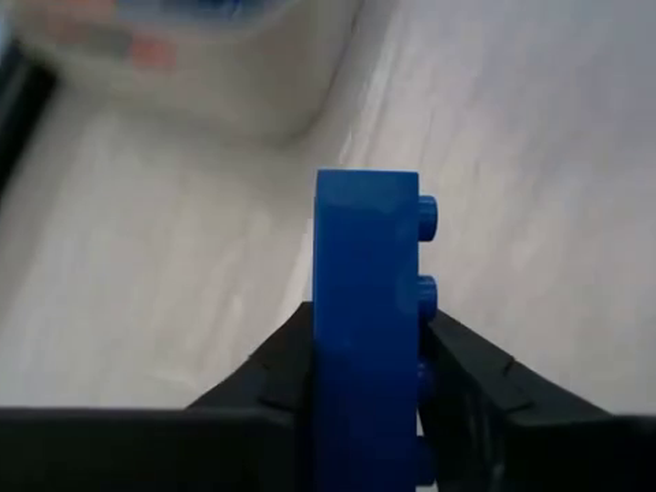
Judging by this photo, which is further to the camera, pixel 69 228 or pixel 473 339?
pixel 69 228

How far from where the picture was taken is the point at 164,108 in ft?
0.589

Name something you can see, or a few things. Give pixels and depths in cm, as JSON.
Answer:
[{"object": "blue block", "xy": [365, 274], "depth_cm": 8.5}]

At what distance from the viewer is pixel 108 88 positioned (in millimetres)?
178

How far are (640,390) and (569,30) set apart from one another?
0.152 metres

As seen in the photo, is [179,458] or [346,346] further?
[346,346]

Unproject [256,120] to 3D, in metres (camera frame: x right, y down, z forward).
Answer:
(-0.028, -0.048, 0.169)

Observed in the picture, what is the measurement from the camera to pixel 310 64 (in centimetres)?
15.7

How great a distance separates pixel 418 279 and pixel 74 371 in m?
0.157

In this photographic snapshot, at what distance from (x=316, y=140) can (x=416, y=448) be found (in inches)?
5.56

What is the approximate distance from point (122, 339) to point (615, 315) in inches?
7.65

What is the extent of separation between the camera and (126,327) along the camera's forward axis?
17.9 centimetres

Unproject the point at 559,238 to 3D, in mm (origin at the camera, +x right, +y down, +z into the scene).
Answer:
(92, -3, 178)

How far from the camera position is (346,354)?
8.3 cm

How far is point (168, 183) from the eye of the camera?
0.630 feet

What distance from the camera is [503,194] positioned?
0.183 meters

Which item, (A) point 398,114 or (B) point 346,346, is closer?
(B) point 346,346

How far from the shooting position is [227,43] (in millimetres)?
119
